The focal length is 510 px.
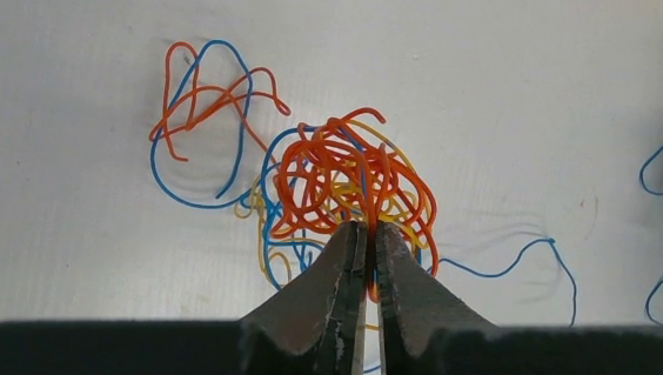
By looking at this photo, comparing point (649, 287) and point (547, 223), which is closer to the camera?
point (547, 223)

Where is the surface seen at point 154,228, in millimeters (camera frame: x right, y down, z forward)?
(-93, 21, 282)

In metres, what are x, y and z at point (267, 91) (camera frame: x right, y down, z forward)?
(-0.036, -0.054, 0.290)

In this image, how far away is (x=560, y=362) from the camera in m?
0.033

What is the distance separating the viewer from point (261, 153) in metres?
0.296

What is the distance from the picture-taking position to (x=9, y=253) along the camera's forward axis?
0.261 metres

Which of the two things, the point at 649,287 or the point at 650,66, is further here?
the point at 649,287

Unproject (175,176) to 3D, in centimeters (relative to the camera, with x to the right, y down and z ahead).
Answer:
(-8.2, -0.6, 28.2)

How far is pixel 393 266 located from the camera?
106 millimetres

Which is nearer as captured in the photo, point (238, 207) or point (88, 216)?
point (88, 216)

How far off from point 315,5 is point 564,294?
0.291 m

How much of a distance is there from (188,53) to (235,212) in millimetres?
89

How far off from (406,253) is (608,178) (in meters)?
0.349

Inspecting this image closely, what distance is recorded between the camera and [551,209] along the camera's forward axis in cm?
38.1

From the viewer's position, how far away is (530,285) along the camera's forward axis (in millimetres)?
386

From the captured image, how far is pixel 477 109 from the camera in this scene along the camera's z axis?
0.343 meters

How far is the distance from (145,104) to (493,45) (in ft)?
0.722

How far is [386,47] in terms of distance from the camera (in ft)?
1.022

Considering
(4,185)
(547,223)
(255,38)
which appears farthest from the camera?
(547,223)

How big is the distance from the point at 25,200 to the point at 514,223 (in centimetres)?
30.0

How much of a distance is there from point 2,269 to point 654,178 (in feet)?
1.503

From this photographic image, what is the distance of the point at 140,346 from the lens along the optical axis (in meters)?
0.036

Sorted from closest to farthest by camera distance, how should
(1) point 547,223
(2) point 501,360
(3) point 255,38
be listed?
(2) point 501,360
(3) point 255,38
(1) point 547,223
